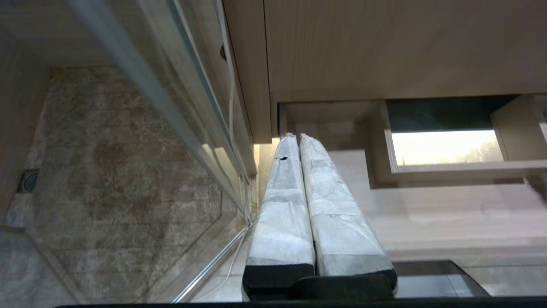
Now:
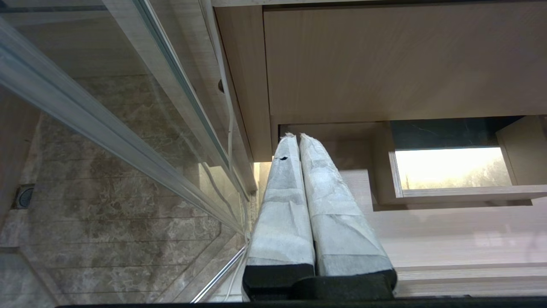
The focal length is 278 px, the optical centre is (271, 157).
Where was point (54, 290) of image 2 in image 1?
[59, 270]
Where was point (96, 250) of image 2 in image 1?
[99, 231]
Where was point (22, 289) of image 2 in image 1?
[28, 269]
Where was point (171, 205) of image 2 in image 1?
[173, 188]
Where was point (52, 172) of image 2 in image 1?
[56, 157]
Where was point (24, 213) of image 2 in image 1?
[29, 196]
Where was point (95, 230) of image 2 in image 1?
[99, 213]
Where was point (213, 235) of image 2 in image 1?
[213, 217]
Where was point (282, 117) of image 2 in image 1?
[281, 95]
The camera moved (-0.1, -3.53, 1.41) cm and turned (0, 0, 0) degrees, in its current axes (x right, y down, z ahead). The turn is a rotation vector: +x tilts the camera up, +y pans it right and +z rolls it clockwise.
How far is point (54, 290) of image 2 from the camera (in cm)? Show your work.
Match in image 1: (59, 270)
Lens distortion: small
With the camera's turn undone = (59, 270) rotated by (0, 0, 0) degrees = (59, 270)
Disparity in y = 270 - 290 = -20 px
Pixels from centre = 270 - 157 = 113 px
Depth = (focal length × move down - pixels from centre × move ahead) / disparity = (278 × (-3.53) - 113 × 1.41) / (-20) = (-981.34 - 159.33) / (-20) = -1140.67 / (-20) = 57.0 cm
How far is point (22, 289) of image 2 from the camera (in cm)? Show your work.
Match in image 1: (28, 269)
Lens distortion: small
With the camera's turn undone = (28, 269) rotated by (0, 0, 0) degrees = (28, 269)
Disparity in y = 269 - 289 = -20 px
Pixels from centre = 269 - 157 = 112 px
Depth = (focal length × move down - pixels from centre × move ahead) / disparity = (278 × (-3.53) - 112 × 1.41) / (-20) = (-981.34 - 157.92) / (-20) = -1139.26 / (-20) = 57.0 cm
